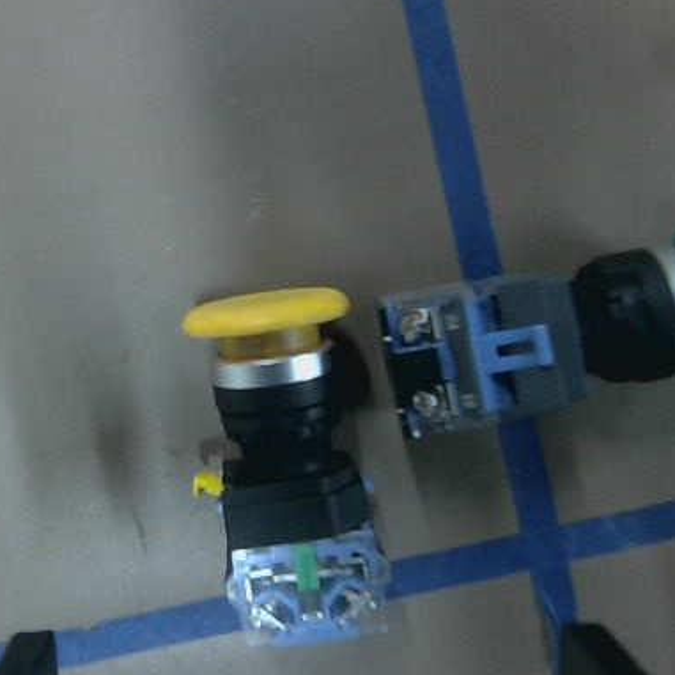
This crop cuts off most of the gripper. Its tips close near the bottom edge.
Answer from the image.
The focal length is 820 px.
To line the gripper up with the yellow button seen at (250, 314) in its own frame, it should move 10 millimeters to the left and 64 millimeters up.
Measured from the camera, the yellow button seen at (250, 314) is 174 millimeters away.
